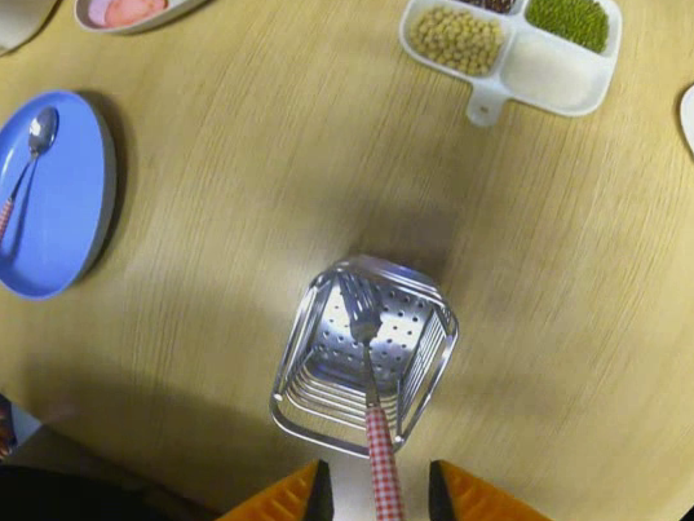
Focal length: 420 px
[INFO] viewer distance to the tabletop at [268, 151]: 11.5 inches.
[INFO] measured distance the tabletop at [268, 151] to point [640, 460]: 16.5 inches.
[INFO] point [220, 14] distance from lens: 11.5 inches.
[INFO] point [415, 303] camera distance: 10.4 inches.
